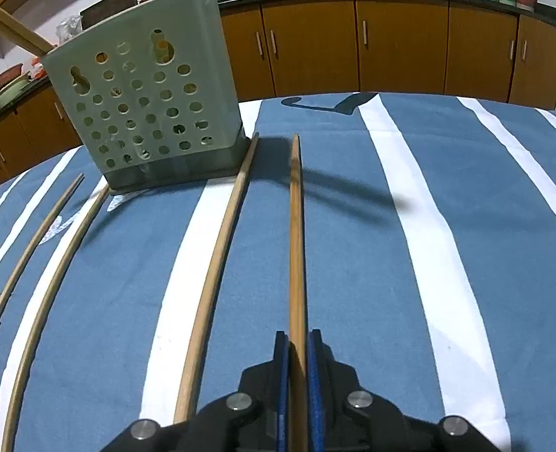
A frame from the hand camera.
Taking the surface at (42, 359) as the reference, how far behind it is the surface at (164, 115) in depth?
around 0.062 m
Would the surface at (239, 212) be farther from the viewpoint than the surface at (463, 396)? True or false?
true
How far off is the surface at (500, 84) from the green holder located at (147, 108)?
around 1.620 m
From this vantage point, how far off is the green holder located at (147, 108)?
around 0.195 m
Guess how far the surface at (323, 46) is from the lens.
around 1.153 m
